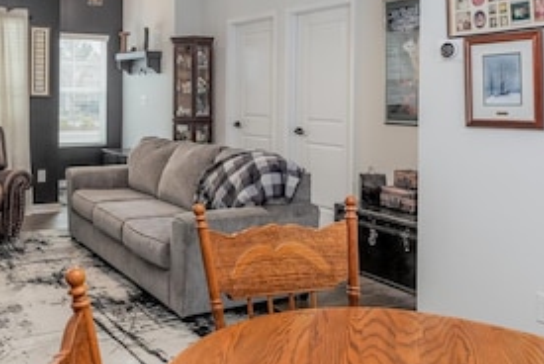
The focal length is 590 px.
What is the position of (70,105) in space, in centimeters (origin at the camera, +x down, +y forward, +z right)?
(-101, 750, -271)

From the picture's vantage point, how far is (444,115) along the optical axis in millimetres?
3101

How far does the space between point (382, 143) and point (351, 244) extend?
3122 millimetres

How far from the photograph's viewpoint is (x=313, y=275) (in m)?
1.81

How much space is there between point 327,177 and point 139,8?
364 cm

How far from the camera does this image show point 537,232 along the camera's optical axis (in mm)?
2813

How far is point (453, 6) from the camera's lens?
295 centimetres

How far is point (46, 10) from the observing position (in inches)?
227

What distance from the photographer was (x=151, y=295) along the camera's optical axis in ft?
12.1

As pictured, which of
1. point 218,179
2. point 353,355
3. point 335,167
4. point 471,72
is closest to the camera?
point 353,355

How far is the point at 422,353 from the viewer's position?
1367 millimetres

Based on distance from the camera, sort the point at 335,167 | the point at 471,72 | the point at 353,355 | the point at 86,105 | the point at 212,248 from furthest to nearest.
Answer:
the point at 86,105 > the point at 335,167 > the point at 471,72 > the point at 212,248 > the point at 353,355

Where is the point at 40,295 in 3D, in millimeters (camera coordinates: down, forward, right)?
(708, 3558, -1441)

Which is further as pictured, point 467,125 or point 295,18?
point 295,18

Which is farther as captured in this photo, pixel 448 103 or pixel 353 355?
pixel 448 103

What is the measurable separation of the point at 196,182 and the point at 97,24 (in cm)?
438

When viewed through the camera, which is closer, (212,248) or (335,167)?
(212,248)

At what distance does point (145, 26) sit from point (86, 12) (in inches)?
38.6

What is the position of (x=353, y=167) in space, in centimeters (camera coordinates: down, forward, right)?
(-15, 513, 63)

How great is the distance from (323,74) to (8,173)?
289 centimetres

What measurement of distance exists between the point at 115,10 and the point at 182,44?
1866 mm

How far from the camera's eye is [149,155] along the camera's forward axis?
16.2 ft

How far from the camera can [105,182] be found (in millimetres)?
5033
